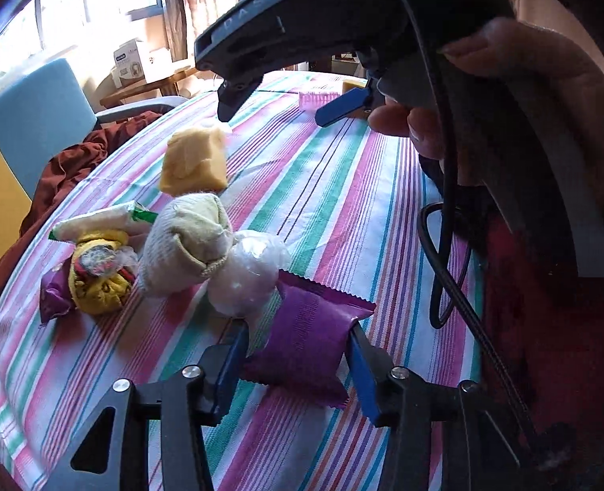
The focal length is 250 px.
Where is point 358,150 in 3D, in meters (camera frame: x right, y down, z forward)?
(0.065, -0.110, 0.261)

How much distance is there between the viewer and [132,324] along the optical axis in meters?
0.135

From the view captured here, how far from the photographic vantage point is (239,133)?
300mm

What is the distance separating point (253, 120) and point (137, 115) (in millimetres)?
500

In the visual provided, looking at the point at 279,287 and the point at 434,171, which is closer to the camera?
the point at 279,287

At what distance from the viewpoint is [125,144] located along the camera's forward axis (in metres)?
0.323

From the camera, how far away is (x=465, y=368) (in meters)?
0.112

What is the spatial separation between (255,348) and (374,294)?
3.16 inches

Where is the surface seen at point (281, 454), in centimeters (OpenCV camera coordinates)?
(-0.9, 10.6, 9.0)

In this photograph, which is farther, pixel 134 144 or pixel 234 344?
pixel 134 144

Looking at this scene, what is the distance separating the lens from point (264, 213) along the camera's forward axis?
20.0 centimetres

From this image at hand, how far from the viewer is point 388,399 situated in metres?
0.065

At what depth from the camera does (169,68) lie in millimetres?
811

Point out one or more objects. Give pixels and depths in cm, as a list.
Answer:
- purple packet (308, 340): 10.7 cm

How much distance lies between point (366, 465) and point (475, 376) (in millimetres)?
85

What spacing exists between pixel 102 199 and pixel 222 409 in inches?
11.86

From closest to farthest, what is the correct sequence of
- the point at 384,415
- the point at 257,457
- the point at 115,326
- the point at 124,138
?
the point at 384,415 < the point at 257,457 < the point at 115,326 < the point at 124,138

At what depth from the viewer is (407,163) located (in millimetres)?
244
